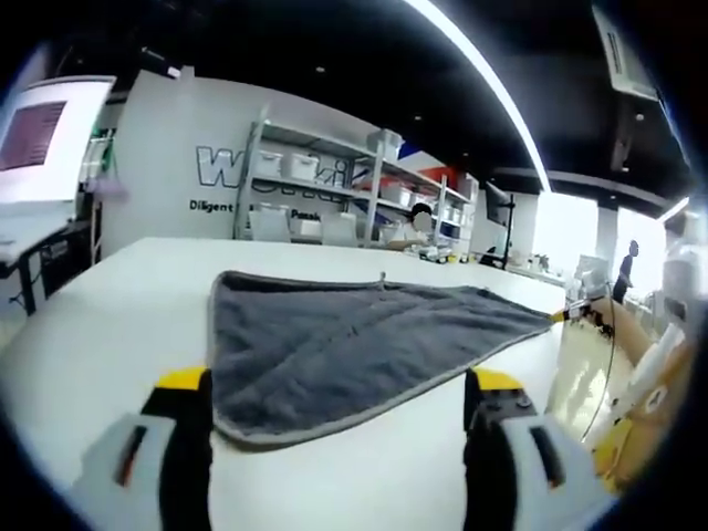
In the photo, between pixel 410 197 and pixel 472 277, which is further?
pixel 410 197

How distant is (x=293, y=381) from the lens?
18.3 cm

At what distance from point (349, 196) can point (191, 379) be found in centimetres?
320.5

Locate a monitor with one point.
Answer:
(44, 139)

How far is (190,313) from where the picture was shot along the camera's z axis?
0.897 ft

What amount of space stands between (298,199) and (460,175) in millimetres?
4177

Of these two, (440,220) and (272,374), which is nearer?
(272,374)

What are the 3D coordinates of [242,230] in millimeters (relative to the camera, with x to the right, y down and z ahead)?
(-1039, -342, 2114)

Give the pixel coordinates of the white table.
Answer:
(100, 332)

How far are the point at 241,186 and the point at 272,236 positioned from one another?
4.001 ft

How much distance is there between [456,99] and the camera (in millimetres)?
2429

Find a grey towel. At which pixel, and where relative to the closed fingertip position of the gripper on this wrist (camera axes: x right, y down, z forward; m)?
(354,337), offset (0.010, 0.039, 0.154)

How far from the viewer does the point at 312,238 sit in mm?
2476

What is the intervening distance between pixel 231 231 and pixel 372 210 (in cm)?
171.5

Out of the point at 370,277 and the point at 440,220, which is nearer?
the point at 370,277

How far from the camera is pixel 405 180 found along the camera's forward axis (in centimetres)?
382.1

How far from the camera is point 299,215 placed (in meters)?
2.96

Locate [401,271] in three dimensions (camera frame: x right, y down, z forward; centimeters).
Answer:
(19.7, 2.3, 85.4)

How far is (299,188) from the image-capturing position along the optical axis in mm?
2851

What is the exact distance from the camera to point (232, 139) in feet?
7.23
